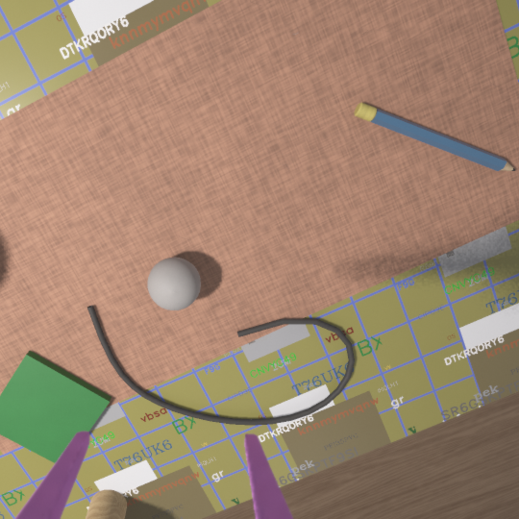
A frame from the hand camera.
fingertips to the spot at pixel column 355, row 323:
26.4 centimeters
offset from gripper axis to the pencil:
right by 19.1 centimeters, up by 12.2 centimeters
Cam view up-or-down from the tool axis for the ball:
up
tool-frame planar fingertip move to the spot at pixel column 148, row 80:
left by 2.7 centimeters, up by 16.5 centimeters
the tile distance from fingertips:
26.8 centimeters
the spot at pixel column 180, row 59 from gripper fingertips:
27.0 centimeters
